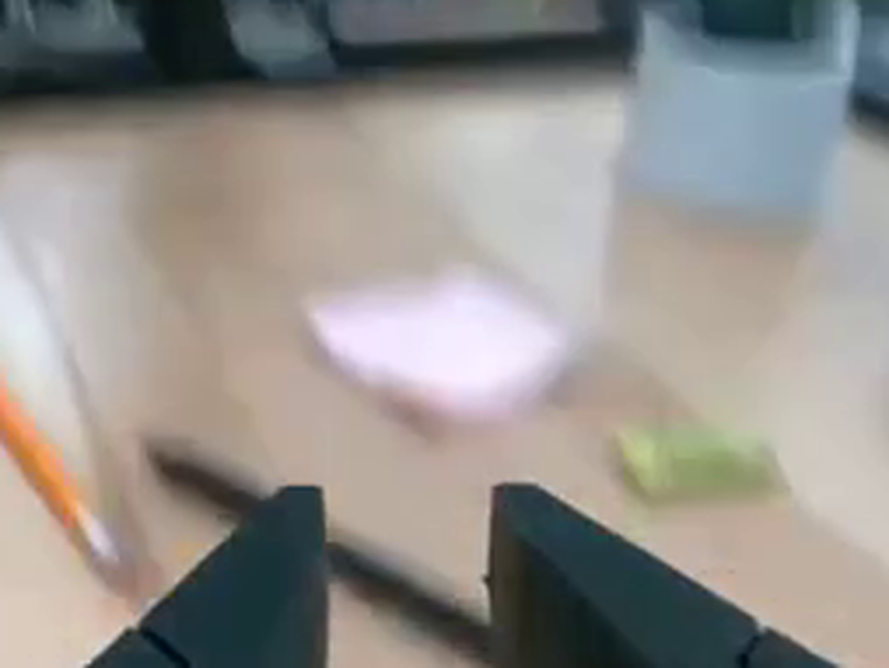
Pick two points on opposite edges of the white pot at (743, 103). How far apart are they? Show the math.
True size: about 9.7 cm
Opposite edges: (635, 85), (850, 116)
Apparent size = sqrt((850 - 635)^2 + (116 - 85)^2) = 217 px
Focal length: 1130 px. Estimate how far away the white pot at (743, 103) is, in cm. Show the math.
Depth = focal length * true size / apparent size = 1130 * 9.7 / 217 = 50.5 cm
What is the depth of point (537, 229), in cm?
50.5
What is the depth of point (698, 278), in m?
0.465
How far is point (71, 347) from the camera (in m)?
0.398
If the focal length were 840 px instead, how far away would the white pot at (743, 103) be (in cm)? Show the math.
Depth = focal length * true size / apparent size = 840 * 9.7 / 217 = 37.5 cm
